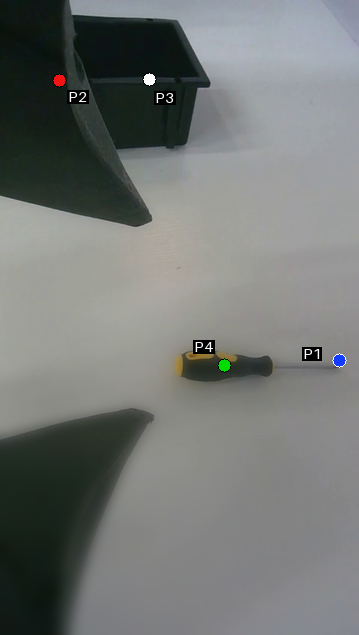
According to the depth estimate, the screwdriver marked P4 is 0.256 m from the camera.
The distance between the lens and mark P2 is 0.059 m.
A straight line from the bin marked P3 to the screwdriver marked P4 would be 0.290 m long.
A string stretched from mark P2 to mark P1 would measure 0.310 m.
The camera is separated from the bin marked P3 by 0.317 m.
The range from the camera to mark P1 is 0.302 m.
